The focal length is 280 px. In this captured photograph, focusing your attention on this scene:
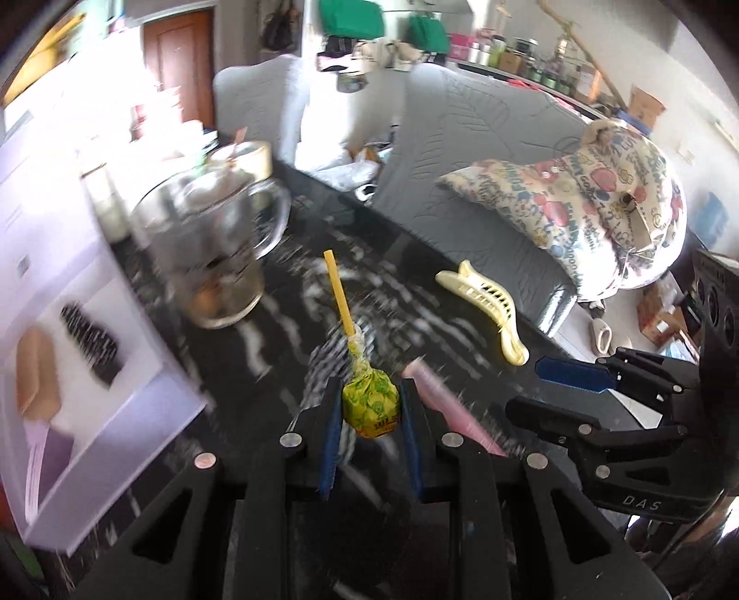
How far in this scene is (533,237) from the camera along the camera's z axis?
0.943 ft

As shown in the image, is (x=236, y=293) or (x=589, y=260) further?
(x=589, y=260)

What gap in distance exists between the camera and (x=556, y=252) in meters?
0.28

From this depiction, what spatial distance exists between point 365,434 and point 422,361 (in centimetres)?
11.1

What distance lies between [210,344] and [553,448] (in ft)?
0.93

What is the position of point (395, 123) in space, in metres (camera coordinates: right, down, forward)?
(0.195, -1.367, 1.708)

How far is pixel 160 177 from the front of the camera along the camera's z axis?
29.1 cm

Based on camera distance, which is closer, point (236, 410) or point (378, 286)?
point (236, 410)

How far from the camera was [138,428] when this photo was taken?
118 mm

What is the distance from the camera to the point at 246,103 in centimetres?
51.9

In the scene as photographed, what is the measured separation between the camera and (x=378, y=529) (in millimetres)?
132

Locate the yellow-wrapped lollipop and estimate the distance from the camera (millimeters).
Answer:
(371, 406), 103 millimeters

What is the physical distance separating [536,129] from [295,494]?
497mm

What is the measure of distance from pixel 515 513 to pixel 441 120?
503mm

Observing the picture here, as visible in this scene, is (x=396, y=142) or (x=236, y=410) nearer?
(x=236, y=410)

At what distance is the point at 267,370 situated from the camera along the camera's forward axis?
19.3 cm

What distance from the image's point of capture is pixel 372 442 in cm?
16.8

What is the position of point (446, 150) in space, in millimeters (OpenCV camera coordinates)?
(129, -266, 398)
